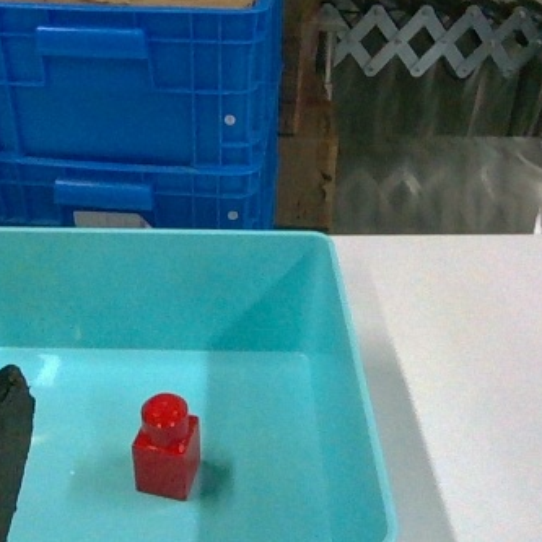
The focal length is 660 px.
Prompt: If the gripper moved right, as seen from its wrist camera, would that carry it toward the red block at (x=166, y=448)?
Response: No

Prompt: If the red block at (x=166, y=448) is the target, is a leftward correction in the camera view the wrong move?
Response: No

